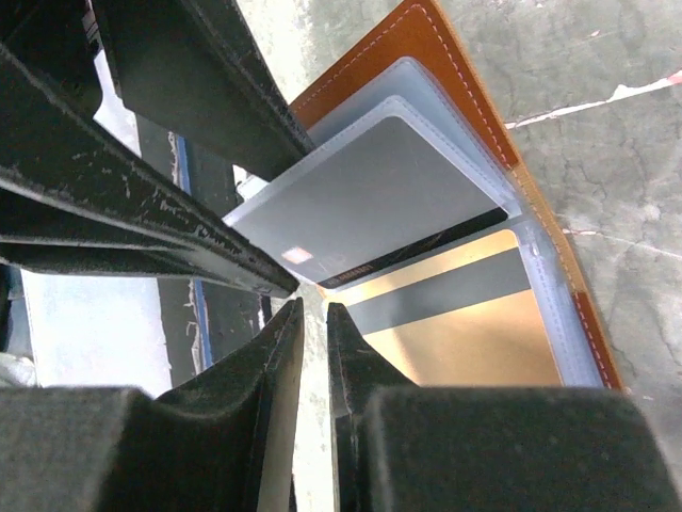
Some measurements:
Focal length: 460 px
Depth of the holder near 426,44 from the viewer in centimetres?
~13 centimetres
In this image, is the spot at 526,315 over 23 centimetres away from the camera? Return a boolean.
false
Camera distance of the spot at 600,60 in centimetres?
~13 centimetres
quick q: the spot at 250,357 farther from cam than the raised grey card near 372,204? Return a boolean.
false
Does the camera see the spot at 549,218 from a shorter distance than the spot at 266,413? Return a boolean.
false
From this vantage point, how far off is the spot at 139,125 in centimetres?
~32 centimetres
